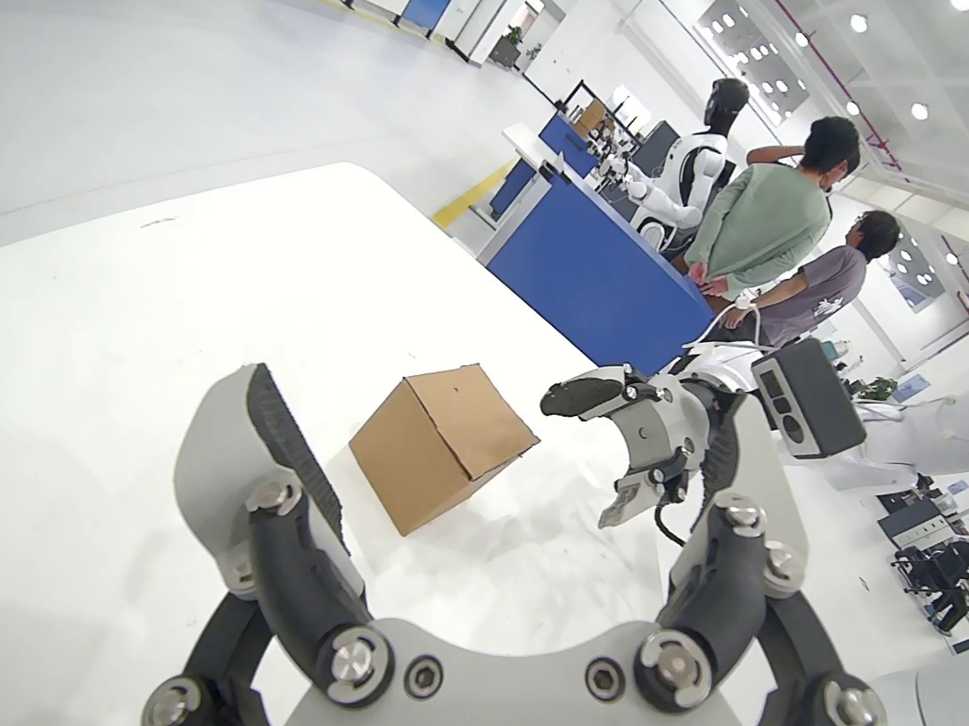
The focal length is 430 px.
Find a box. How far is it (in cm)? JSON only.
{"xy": [446, 430], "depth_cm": 27.0}
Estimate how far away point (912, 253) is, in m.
5.549
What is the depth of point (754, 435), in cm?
10.6
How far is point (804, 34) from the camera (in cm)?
539.5
